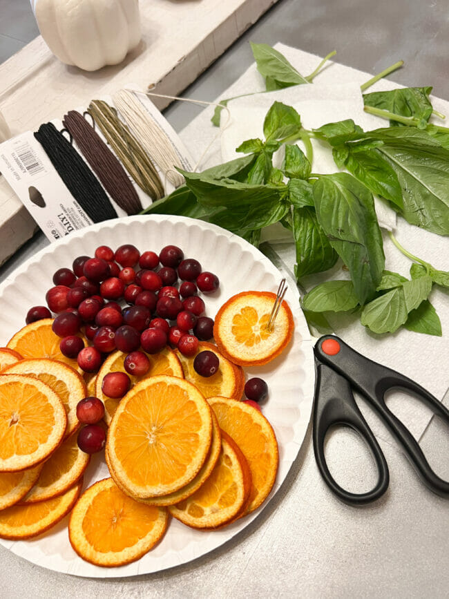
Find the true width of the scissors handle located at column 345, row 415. 37 mm
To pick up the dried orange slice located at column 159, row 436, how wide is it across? 75 mm
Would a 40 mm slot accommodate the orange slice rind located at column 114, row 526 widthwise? no
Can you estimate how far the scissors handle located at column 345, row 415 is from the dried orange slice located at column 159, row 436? 124 mm
